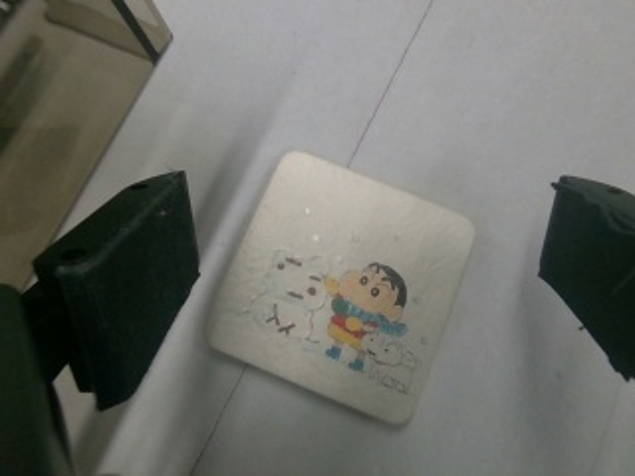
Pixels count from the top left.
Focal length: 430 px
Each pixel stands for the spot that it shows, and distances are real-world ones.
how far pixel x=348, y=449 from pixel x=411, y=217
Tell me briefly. Going straight from pixel x=348, y=449 to pixel x=411, y=217 covers 63 millimeters.
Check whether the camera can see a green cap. no
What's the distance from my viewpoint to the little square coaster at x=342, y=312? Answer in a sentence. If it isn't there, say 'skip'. The camera sees the little square coaster at x=342, y=312 at a depth of 114 millimeters.
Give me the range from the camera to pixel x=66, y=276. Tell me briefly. Looking through the camera, pixel x=66, y=276 is about 64 millimeters away.
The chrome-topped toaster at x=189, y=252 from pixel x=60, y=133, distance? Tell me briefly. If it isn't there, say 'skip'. skip
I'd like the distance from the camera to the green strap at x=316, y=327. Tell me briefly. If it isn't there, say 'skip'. skip
